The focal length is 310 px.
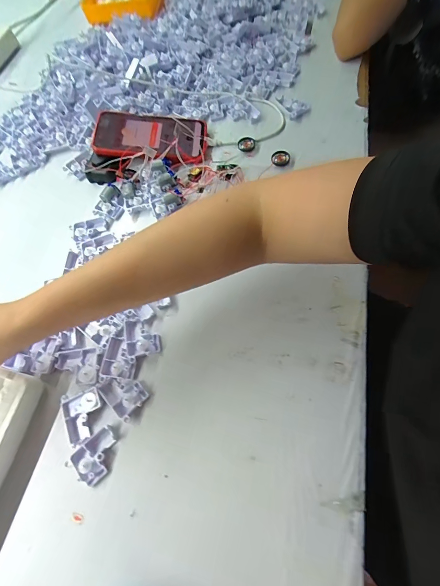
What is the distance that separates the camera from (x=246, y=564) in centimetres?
26.5

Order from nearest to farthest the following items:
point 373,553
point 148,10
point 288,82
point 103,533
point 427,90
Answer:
point 103,533, point 373,553, point 288,82, point 148,10, point 427,90

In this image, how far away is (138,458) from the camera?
31.0 cm

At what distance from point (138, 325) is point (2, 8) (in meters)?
0.802

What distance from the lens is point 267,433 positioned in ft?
0.999

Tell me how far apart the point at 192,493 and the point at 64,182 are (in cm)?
46.3

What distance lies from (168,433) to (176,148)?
373 millimetres

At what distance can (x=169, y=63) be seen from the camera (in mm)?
542

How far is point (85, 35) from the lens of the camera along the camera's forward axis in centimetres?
64.1

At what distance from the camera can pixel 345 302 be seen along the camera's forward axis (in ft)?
1.136

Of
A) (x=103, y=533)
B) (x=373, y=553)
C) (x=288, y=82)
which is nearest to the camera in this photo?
(x=103, y=533)

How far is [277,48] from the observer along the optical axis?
523 millimetres

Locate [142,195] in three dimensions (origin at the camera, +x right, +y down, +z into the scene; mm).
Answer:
(-111, -140, 440)

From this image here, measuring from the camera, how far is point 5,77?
623 mm

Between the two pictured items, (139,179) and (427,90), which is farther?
(427,90)

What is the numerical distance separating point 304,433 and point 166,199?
12.95 inches

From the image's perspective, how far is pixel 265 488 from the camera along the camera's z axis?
287 mm

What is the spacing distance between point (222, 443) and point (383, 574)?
31.1cm

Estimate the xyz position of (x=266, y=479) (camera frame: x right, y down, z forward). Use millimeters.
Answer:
(43, 175, 289)

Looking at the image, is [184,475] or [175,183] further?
[175,183]

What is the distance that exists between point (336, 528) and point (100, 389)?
0.258 meters

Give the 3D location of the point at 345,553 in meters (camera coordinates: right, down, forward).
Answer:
(0.105, 0.219, 0.260)

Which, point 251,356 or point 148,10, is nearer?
point 251,356
